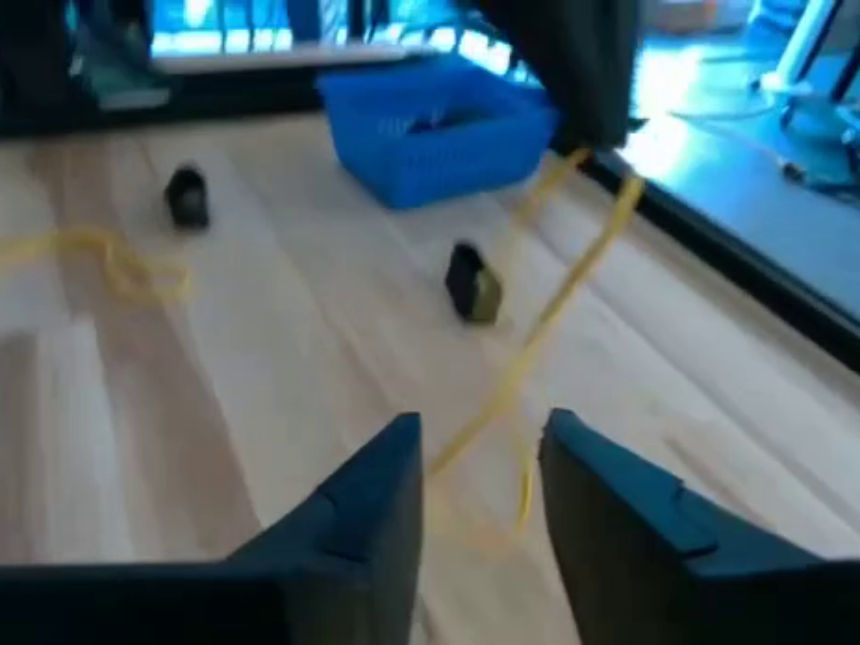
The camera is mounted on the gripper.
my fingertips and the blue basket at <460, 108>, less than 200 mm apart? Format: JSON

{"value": false}

